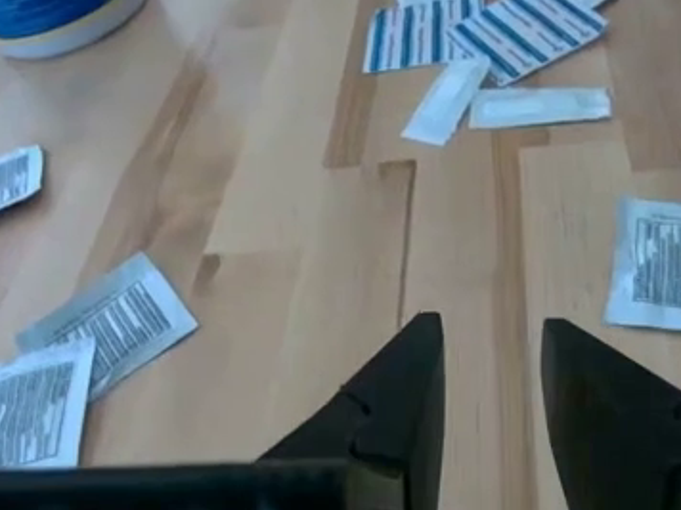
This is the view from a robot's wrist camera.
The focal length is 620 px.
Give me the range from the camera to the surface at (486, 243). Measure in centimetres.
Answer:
Roughly 22.4 cm.
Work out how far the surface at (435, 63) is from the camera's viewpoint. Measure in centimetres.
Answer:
29.9 cm, roughly.
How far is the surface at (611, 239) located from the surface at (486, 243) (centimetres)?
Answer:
Best guess: 4.5 cm.
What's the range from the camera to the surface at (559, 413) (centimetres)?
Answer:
About 9.0 cm.
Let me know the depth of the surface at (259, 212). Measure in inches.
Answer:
10.6 in, roughly.
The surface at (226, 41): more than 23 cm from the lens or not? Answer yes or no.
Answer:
yes
